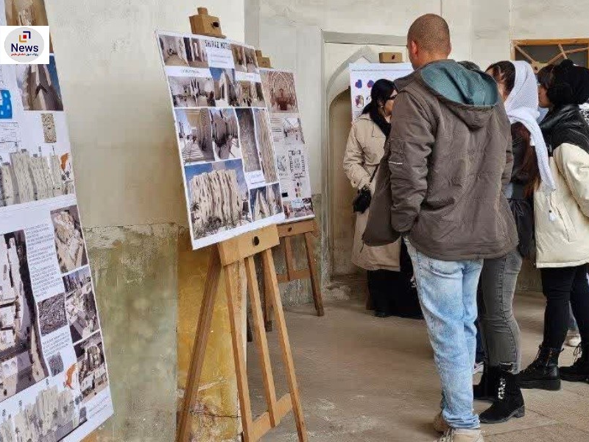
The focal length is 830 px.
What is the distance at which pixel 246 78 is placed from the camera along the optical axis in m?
3.22

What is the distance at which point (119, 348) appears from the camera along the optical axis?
3.21m

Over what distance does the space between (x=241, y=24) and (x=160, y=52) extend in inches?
30.5

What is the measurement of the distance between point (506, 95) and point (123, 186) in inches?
71.0

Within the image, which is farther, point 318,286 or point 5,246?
point 318,286

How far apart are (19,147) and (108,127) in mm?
995

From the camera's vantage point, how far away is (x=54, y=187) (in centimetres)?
227

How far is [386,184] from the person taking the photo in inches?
124

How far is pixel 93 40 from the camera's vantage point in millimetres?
3055

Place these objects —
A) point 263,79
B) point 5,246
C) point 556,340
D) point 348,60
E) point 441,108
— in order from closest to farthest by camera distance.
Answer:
point 5,246 → point 441,108 → point 556,340 → point 263,79 → point 348,60

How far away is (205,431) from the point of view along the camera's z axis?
335 cm

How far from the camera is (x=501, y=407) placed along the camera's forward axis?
3.68 metres

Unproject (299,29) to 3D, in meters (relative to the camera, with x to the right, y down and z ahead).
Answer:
(0.04, -1.43, 6.19)

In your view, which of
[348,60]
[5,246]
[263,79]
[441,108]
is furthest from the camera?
[348,60]

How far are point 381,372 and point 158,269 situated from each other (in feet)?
5.67

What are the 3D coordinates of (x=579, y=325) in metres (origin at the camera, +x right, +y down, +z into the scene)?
(1.44, 0.53, 4.20)

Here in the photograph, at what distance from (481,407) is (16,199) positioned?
255cm

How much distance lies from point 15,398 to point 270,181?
1.50 meters

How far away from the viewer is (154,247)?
3195 mm

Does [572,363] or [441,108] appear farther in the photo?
[572,363]

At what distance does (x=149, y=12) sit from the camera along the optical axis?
3133 mm

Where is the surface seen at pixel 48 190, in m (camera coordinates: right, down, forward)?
(-0.66, -0.08, 2.24)
